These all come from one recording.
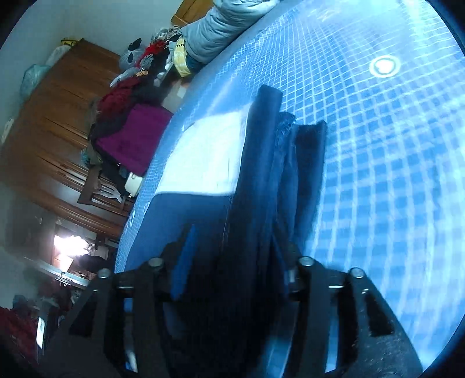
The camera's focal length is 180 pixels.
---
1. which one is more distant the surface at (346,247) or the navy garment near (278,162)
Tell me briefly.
The navy garment near (278,162), by depth.
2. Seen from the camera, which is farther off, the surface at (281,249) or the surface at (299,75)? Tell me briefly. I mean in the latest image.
The surface at (299,75), I'd say.
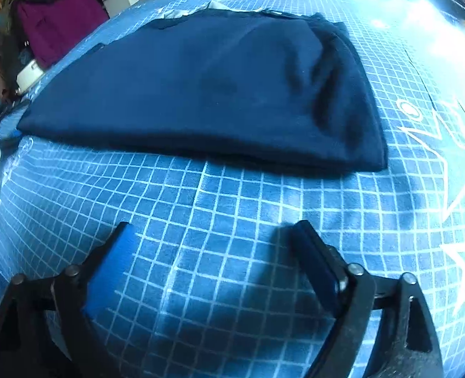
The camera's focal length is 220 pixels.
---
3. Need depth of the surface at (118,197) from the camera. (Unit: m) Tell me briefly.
Estimated at 0.151 metres.
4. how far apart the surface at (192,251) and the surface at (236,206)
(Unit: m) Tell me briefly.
The distance is about 0.039 metres.
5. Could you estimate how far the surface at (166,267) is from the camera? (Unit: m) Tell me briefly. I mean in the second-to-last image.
Roughly 0.072 metres.
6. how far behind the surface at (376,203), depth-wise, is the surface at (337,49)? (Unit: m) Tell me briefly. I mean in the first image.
My estimate is 0.067 metres.
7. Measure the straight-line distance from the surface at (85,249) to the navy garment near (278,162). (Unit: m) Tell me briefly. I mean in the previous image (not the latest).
Roughly 3.522 metres.
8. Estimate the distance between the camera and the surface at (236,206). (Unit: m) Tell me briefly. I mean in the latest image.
It's about 0.134 metres away.
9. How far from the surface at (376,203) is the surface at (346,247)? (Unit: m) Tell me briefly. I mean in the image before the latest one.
Straight line: 0.032 metres.
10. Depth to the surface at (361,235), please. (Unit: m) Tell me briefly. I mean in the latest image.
It's about 0.113 metres away.
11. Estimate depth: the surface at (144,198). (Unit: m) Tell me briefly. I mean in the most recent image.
Depth: 0.146 metres.
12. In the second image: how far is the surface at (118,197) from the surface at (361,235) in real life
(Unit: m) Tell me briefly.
~0.173 metres
